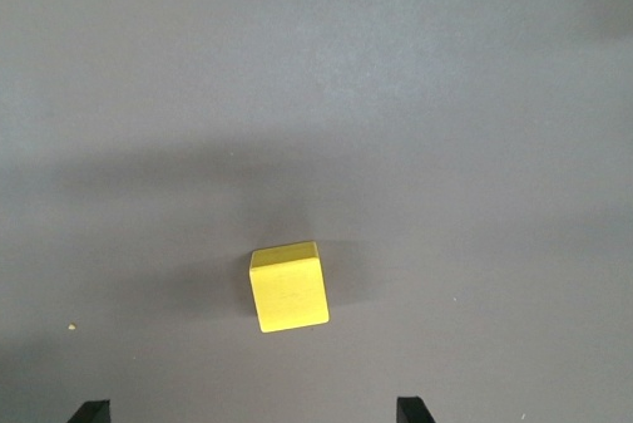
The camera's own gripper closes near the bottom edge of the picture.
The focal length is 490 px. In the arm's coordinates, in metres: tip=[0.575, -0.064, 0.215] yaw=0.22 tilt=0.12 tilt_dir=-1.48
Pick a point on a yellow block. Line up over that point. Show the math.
Yellow block: pixel (287, 284)
Going straight down, the gripper lands at: (273, 241)
Error right in the picture ≈ 0.011 m
Error up in the picture ≈ -0.020 m
Picture right, in the arm's axes = (cos(yaw), sin(yaw)) = (cos(0.22), sin(0.22)) = (0.976, 0.218)
Picture up, in the arm's axes = (-sin(yaw), cos(yaw)) = (-0.218, 0.976)
Move = error right * picture right + error up * picture up = 0.011 * (0.976, 0.218) + (-0.020) * (-0.218, 0.976) = (0.015, -0.017) m
Target = tip + move = (0.575, -0.064) + (0.015, -0.017) = (0.590, -0.081) m
Distance to move = sqrt(0.015^2 + (-0.017)^2) = 0.023 m
Lined up already (within 0.02 m)? 0.023 >= 0.02, so no
